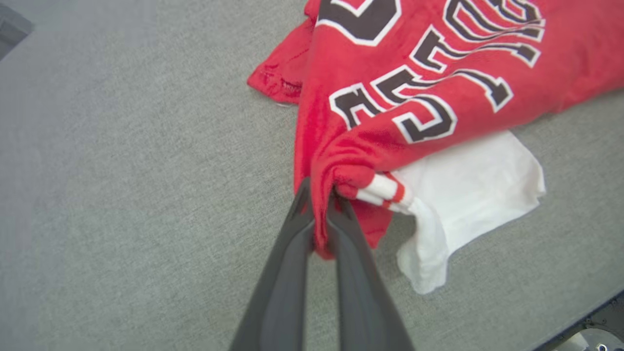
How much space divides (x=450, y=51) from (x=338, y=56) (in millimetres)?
71

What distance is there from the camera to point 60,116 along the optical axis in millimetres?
200

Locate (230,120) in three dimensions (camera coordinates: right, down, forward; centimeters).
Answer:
(-5.9, -3.4, 17.2)

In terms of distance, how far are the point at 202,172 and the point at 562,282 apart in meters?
0.245

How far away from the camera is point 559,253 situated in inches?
5.56

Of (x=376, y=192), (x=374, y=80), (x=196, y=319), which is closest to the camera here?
(x=376, y=192)

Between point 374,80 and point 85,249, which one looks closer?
point 374,80

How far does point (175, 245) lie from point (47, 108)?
190mm

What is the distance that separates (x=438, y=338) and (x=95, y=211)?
25.4 cm

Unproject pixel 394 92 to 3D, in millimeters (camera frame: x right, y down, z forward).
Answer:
(44, -40, 127)

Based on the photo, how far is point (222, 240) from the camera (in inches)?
6.22

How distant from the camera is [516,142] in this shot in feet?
0.481

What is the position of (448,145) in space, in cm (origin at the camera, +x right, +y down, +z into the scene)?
(6.7, -1.1, 11.6)

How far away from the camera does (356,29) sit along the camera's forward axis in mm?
124

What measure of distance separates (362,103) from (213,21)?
0.519ft

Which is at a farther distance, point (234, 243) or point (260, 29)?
point (260, 29)

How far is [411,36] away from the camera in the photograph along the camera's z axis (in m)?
0.137

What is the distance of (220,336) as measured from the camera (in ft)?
0.491

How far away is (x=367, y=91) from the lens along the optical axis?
0.406ft

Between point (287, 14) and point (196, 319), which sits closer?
point (196, 319)

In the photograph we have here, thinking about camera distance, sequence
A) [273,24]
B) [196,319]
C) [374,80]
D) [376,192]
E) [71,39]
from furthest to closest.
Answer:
[71,39] → [273,24] → [196,319] → [374,80] → [376,192]

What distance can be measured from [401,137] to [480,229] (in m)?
0.093

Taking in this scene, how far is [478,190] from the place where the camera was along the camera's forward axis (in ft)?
0.480
